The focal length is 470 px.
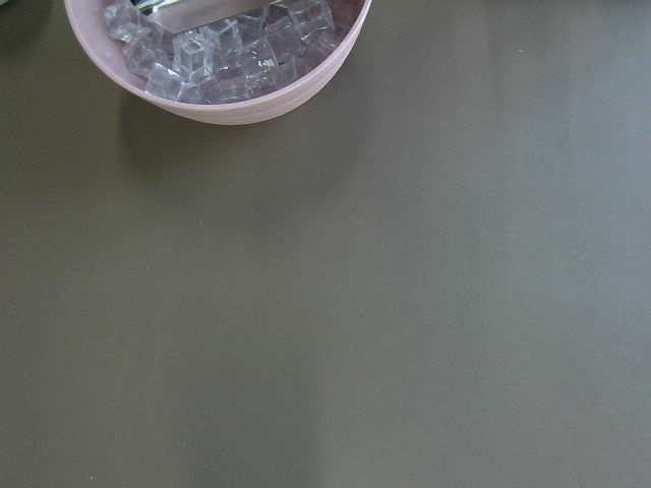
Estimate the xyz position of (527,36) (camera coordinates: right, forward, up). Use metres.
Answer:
(0.160, 0.374, 0.165)

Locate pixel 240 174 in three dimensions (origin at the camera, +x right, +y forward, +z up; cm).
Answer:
(-6.7, 36.5, 5.3)

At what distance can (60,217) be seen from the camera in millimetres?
365

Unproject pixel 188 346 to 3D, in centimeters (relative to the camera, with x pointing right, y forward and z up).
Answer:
(-10.2, 34.7, -7.7)

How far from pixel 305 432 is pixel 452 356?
0.12 metres

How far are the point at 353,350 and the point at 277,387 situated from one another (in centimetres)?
6.1

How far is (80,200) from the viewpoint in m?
0.37

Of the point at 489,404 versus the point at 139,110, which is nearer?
the point at 489,404

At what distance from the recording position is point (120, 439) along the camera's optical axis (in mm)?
338

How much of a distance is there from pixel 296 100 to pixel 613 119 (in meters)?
0.25

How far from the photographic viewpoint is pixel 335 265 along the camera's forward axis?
352mm

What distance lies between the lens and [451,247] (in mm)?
351

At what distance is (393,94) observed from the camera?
37.1 centimetres

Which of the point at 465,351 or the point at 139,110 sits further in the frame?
the point at 139,110

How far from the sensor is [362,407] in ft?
1.10

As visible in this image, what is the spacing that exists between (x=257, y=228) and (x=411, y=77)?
170 millimetres

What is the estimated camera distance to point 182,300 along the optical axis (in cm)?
35.2

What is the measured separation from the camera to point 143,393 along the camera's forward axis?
13.50 inches

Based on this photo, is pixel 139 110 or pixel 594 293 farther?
pixel 139 110

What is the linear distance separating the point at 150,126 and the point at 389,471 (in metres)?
0.32

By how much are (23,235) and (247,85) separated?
0.21m
